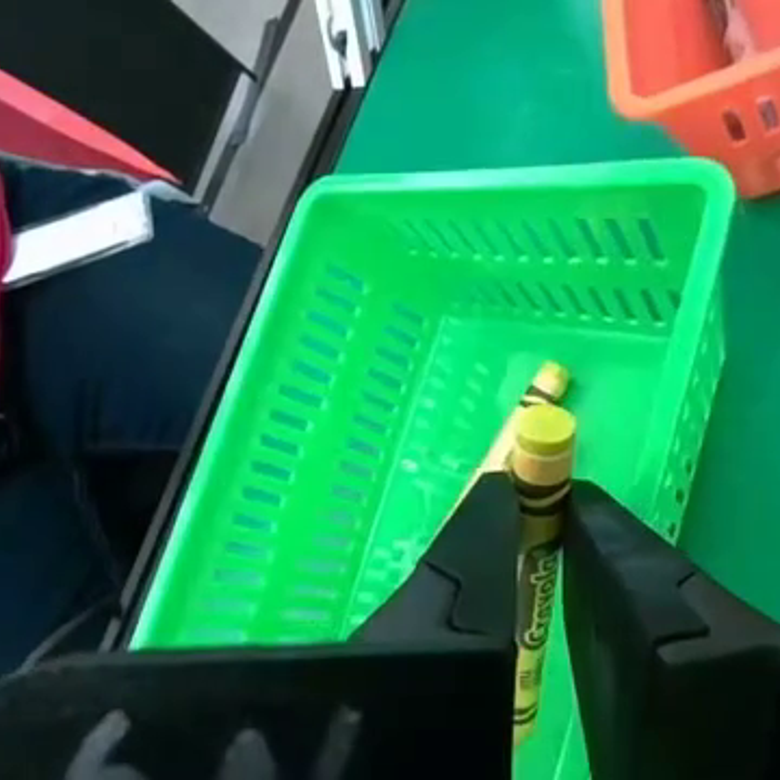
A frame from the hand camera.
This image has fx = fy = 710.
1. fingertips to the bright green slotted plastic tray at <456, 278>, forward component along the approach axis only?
10.2 centimetres
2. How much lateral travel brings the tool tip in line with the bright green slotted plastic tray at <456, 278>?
1.6 centimetres left
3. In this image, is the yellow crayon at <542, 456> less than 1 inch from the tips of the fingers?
yes
